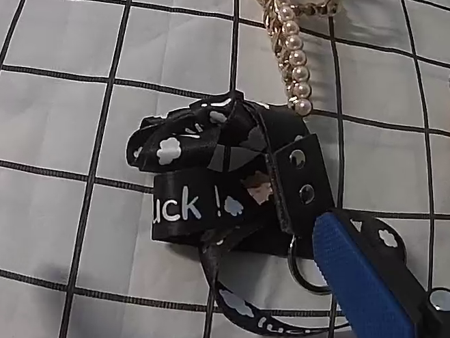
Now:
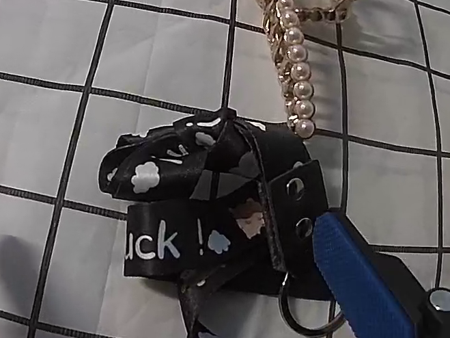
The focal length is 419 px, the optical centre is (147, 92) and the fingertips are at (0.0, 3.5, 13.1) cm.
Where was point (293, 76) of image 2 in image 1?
[291, 62]
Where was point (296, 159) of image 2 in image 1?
[297, 133]
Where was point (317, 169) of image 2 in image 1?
[315, 142]
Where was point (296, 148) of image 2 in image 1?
[297, 125]
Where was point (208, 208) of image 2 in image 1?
[222, 178]
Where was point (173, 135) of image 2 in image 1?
[190, 115]
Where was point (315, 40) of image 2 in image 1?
[309, 32]
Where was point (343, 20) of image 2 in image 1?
[335, 13]
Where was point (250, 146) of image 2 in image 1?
[257, 121]
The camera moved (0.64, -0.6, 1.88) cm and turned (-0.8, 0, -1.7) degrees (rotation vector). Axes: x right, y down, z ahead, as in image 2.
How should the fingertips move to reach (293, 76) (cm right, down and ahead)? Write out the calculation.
In image 1: (291, 62)
Lens distortion: small
Corrected for the turn = (291, 62) rotated by (0.8, 0, 1.7) degrees = (292, 60)
Shift in y = 60 − 76 = -16 px
Pixels from centre = 60 − 92 = -32 px
Depth = (focal length × move down − pixels from centre × move ahead) / shift = (419 × (-0.6) − (-32) × 1.88) / (-16) = (-251.4 − (-60.16)) / (-16) = -191.24 / (-16) = 12.0 cm
Right of the camera ≈ 4.3 cm
Down from the camera ≈ -0.5 cm
Offset = (right, down, depth) − fingertips = (4.3, -0.5, 12.0) − (0.0, 3.5, 13.1) = (4.3, -4.0, -1.1) cm
Would closing now pinch that exact spot? no
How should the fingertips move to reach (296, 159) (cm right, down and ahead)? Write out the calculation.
In image 1: (297, 133)
Lens distortion: small
Corrected for the turn = (297, 133) rotated by (0.8, 0, 1.7) degrees = (296, 132)
Shift in y = 132 − 159 = -27 px
Pixels from centre = 132 − 92 = 40 px
Depth = (focal length × move down − pixels from centre × move ahead) / shift = (419 × (-0.6) − 40 × 1.88) / (-27) = (-251.4 − 75.2) / (-27) = -326.6 / (-27) = 12.1 cm
Right of the camera ≈ 4.6 cm
Down from the camera ≈ 2.1 cm
Offset = (right, down, depth) − fingertips = (4.6, 2.1, 12.1) − (0.0, 3.5, 13.1) = (4.6, -1.4, -1.0) cm
Would closing now pinch that exact spot? maybe
